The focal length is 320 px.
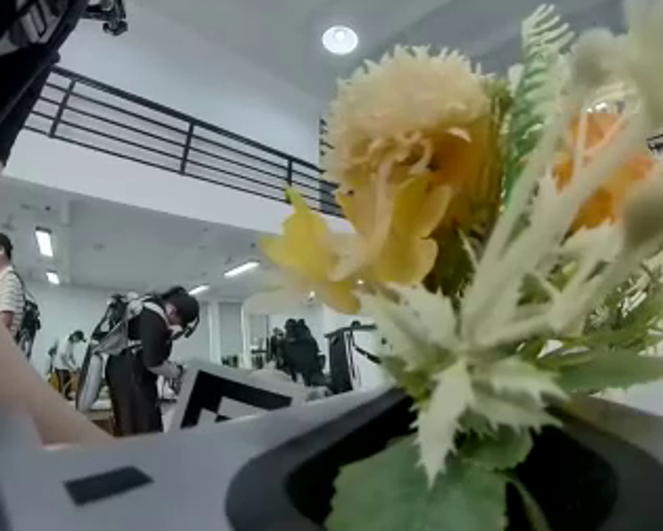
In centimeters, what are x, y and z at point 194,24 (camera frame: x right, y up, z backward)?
(-242.7, 351.1, -433.5)

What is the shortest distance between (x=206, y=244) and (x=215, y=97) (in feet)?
6.59

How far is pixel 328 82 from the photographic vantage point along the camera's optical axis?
540.3 cm

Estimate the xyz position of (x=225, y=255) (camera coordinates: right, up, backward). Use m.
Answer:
(-1.665, 0.145, -5.285)

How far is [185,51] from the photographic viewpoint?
13.591 ft

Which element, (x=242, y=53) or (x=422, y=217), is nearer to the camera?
(x=422, y=217)

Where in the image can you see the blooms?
(422, 171)

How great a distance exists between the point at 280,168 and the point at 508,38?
4547 millimetres

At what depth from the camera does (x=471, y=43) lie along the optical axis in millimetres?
4393

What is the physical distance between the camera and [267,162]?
14.757 feet

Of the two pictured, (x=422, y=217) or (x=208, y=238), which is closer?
(x=422, y=217)

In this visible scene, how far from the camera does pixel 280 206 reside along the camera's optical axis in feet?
15.02

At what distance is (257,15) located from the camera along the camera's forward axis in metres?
4.25

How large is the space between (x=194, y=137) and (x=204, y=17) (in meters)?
2.25

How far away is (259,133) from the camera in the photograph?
4.62m

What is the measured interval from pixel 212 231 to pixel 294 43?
3.25 metres

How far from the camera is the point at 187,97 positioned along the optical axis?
13.243 ft
